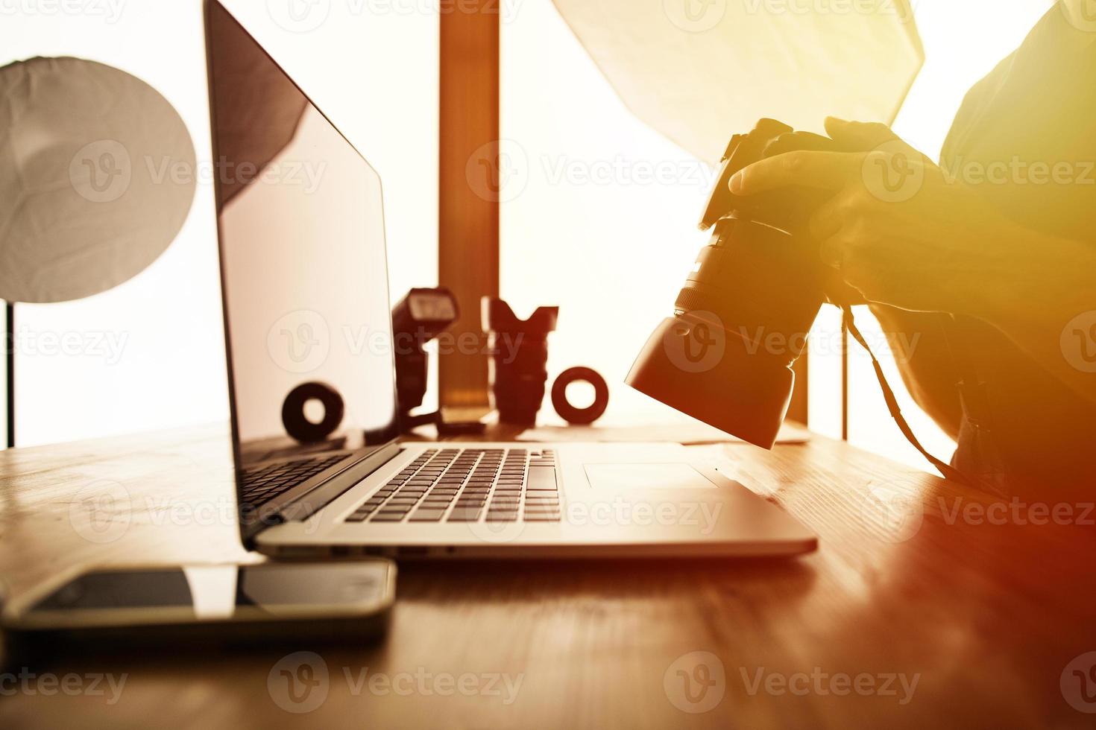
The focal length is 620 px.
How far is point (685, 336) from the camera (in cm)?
39.9
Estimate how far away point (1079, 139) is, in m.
0.50
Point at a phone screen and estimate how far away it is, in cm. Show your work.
Pixel: (221, 590)
Endpoints: (30, 606), (386, 583)
Size in the image = √((386 − 30)² + (606 − 583)²) = 357 px
Real size ≈ 13.5 cm
Depth = focal length × real size ÷ size in the image = 620 × 13.5 ÷ 357 = 23.4 cm
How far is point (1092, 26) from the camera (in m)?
0.47
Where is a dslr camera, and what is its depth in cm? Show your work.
Pixel: (742, 300)
Endpoints: (713, 424), (788, 126)
Size in the image = √((788 − 713)² + (424 − 126)²) = 307 px
Real size ≈ 19.6 cm
Depth = focal length × real size ÷ size in the image = 620 × 19.6 ÷ 307 = 39.6 cm
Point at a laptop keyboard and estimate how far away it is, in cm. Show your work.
Pixel: (469, 489)
Endpoints: (347, 519), (555, 480)
Size in the image = √((555 − 347)² + (519 − 480)²) = 212 px
Real size ≈ 12.1 cm
Depth = focal length × real size ÷ size in the image = 620 × 12.1 ÷ 212 = 35.4 cm
